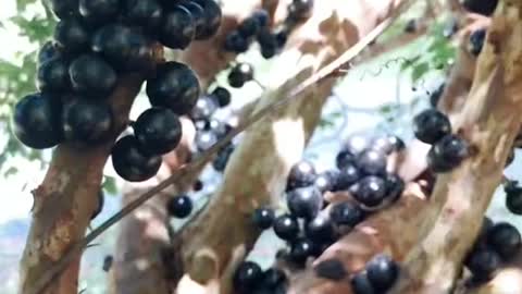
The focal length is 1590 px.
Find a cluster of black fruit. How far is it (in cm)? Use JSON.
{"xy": [439, 141], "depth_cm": 86.8}
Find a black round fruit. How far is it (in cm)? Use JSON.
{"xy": [123, 47], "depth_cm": 70.7}
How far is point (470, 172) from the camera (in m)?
0.856
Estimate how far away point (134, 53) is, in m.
0.710
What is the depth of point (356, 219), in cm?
102.5
